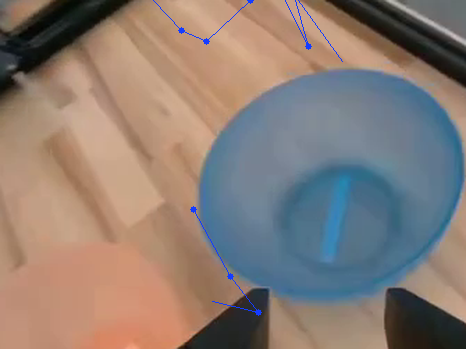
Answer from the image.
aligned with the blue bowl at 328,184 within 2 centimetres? Nope.
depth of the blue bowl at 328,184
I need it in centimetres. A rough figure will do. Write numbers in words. Thirty-six centimetres.
